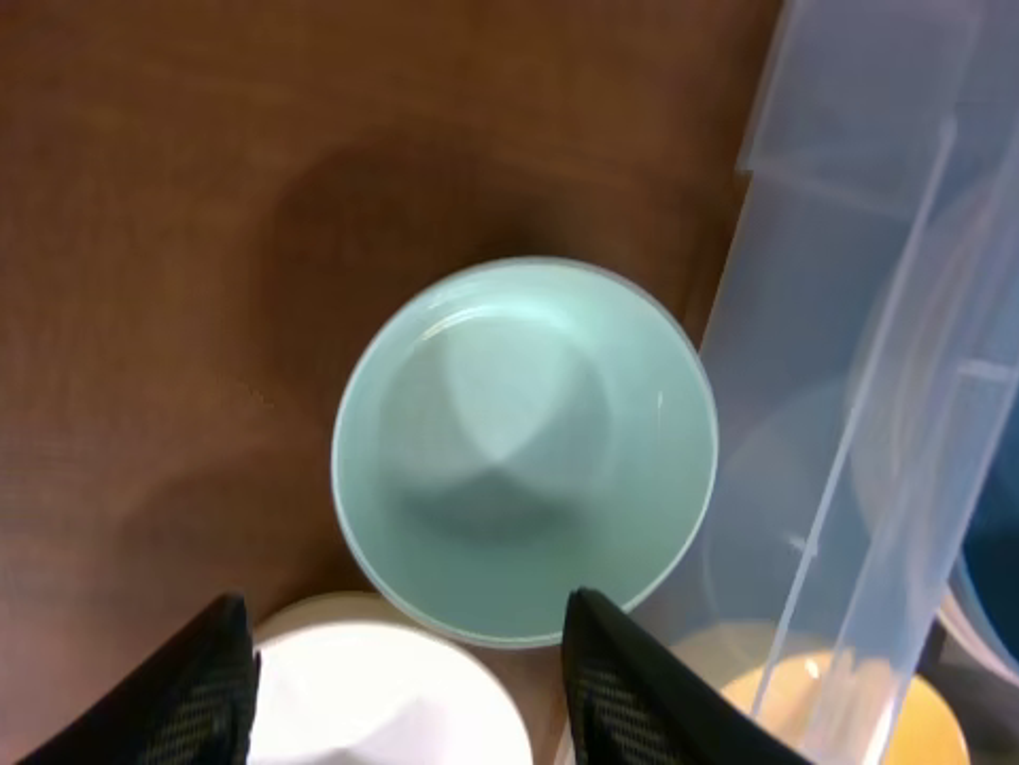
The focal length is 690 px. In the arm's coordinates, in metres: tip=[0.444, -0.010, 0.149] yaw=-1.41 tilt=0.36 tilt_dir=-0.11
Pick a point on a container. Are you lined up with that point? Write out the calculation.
Container: at (920, 147)
Where the gripper would land: (370, 438)
Gap right in the image ≈ 0.207 m
Gap up in the image ≈ 0.108 m
Image right, in the arm's axes = (cos(yaw), sin(yaw)) = (cos(-1.41), sin(-1.41)) = (0.160, -0.987)
Image up, in the arm's axes = (-sin(yaw), cos(yaw)) = (0.987, 0.160)
Move = gap right × image right + gap up × image up = 0.207 × (0.160, -0.987) + 0.108 × (0.987, 0.160) = (0.140, -0.187) m
Goal = tip + move = (0.444, -0.010) + (0.140, -0.187) = (0.584, -0.197) m
Distance to move = √(0.140² + (-0.187)²) = 0.234 m
Lined up (within 0.02 m)? 0.234 ≥ 0.02, so no
